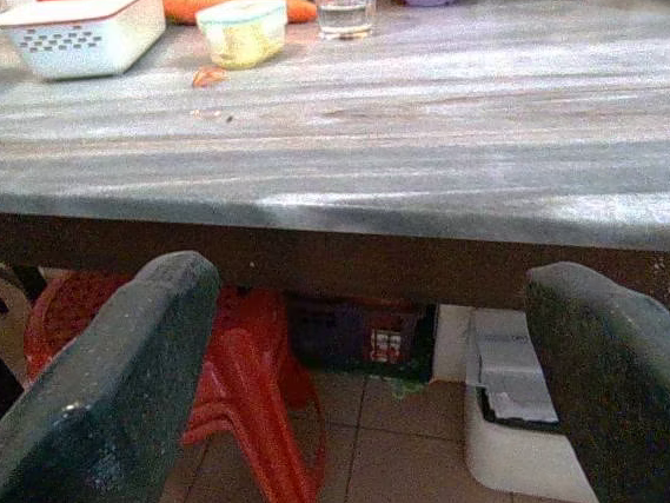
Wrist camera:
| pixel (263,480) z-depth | 60.0 cm |
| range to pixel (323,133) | 28.7 cm |
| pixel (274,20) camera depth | 43.0 cm |
